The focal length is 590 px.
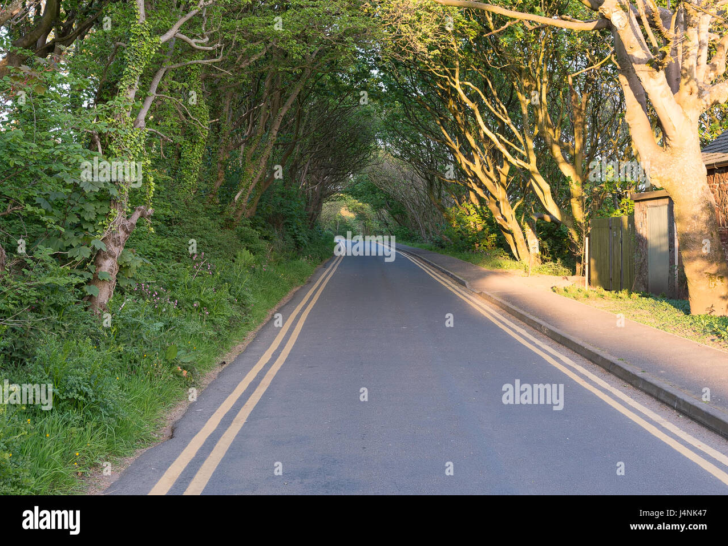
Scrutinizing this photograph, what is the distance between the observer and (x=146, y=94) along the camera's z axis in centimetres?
1002

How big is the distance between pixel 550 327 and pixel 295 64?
1165 centimetres

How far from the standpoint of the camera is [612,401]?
6.79 m

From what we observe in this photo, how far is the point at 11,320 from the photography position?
6.43 metres

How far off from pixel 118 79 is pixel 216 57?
18.0ft

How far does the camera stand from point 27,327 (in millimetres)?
6461

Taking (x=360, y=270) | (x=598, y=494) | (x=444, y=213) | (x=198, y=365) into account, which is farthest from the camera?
(x=444, y=213)

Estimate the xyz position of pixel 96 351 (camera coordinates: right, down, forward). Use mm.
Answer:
(-3064, 900, 6765)

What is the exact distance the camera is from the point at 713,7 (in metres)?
10.7

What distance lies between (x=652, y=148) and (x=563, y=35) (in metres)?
9.37

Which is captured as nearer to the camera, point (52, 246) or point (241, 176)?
point (52, 246)

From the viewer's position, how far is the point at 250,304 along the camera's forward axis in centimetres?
1278

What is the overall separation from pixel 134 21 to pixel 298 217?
21346mm

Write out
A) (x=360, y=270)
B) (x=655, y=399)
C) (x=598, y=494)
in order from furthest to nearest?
1. (x=360, y=270)
2. (x=655, y=399)
3. (x=598, y=494)

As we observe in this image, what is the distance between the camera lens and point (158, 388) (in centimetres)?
673

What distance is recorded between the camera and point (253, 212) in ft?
75.4

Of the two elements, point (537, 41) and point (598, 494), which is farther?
point (537, 41)

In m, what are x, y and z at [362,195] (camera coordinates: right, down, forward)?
(-0.16, -8.85, 67.94)

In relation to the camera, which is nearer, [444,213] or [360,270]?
[360,270]

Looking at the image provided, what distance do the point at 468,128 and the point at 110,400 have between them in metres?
23.8

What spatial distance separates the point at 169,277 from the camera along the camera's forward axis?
430 inches

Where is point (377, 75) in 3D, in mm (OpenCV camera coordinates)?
(594, -8771, 26187)
